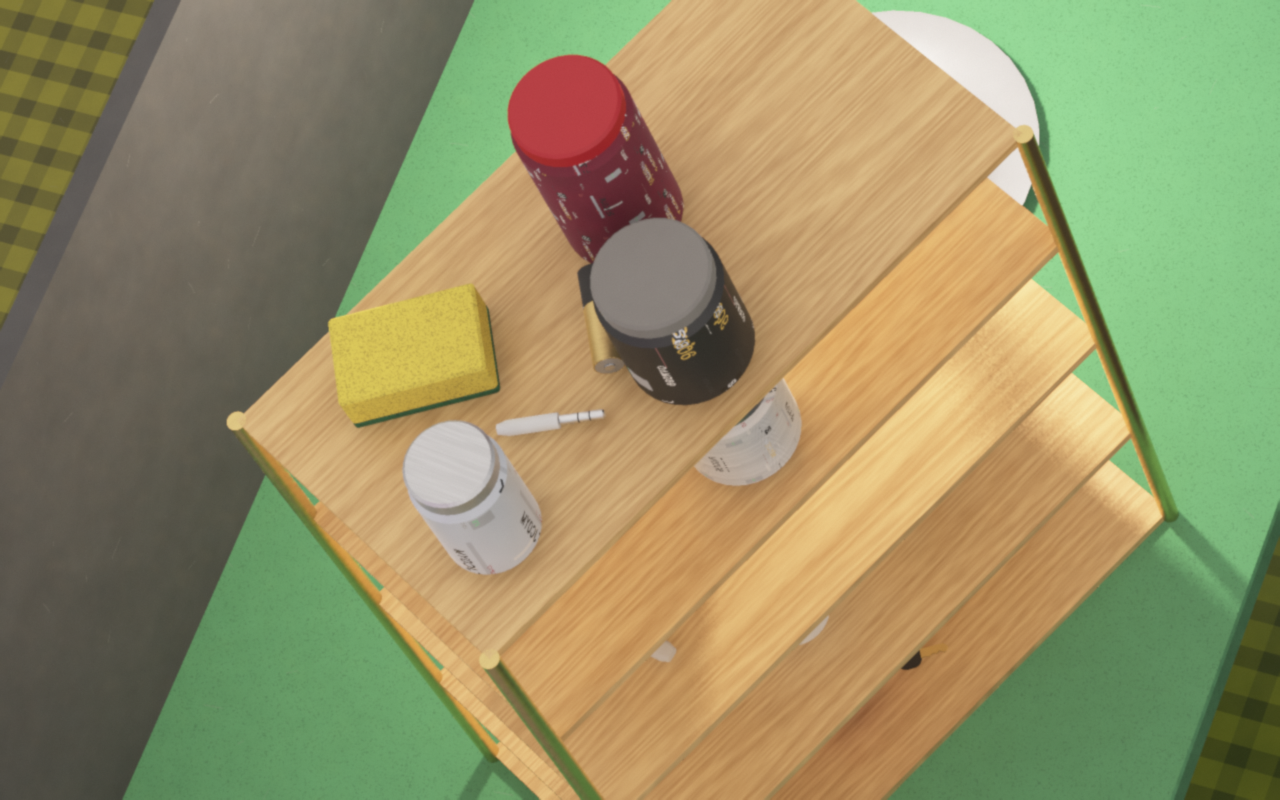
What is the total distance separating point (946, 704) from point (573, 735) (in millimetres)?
377

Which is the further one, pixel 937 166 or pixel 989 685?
pixel 989 685

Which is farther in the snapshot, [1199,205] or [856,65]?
[1199,205]

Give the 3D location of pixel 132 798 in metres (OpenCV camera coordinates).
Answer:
(-0.388, 0.305, 3.703)

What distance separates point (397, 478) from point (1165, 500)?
0.719 meters

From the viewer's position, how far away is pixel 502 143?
3871 mm

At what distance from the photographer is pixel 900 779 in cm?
354.0

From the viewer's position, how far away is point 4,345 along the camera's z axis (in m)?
3.400

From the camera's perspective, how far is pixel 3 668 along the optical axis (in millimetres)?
3485

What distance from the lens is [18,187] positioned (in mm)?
4948

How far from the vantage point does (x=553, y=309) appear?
309.7 cm

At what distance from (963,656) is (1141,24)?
21.37 inches

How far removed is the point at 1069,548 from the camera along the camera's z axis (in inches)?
141.14

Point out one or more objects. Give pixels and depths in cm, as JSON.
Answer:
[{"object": "plug", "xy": [546, 422], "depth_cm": 305.2}, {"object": "sponge", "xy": [414, 355], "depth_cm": 306.6}]

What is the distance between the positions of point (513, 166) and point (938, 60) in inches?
28.41

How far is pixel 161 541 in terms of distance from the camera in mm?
3662

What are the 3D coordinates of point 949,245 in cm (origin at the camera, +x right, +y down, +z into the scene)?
(20.5, -10.3, 321.3)
